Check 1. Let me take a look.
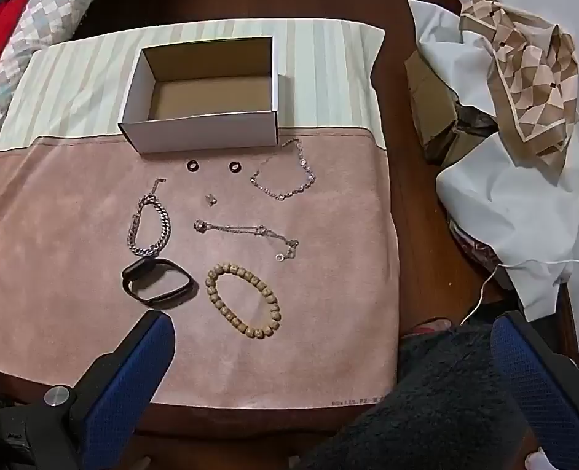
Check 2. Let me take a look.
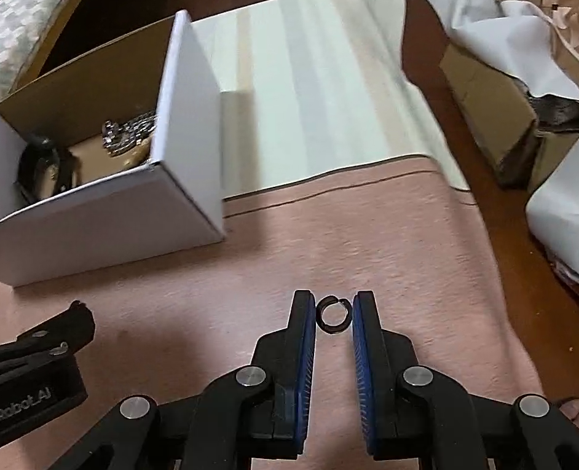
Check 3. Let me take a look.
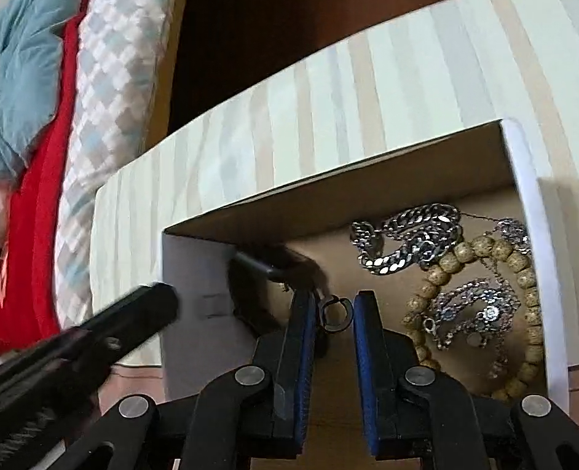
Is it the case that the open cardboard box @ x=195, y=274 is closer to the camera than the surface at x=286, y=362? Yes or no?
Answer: no
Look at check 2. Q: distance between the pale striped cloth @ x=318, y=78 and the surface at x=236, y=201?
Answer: My estimate is 10.2 centimetres.
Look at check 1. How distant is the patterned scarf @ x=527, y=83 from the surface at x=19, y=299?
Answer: It comes to 99.5 centimetres.
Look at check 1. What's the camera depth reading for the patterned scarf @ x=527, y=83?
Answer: Estimated at 66.1 centimetres.
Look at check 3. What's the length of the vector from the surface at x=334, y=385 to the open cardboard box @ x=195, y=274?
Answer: Just about 10.0 centimetres.
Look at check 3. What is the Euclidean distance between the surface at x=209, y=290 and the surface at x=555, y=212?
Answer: My estimate is 18.7 centimetres.
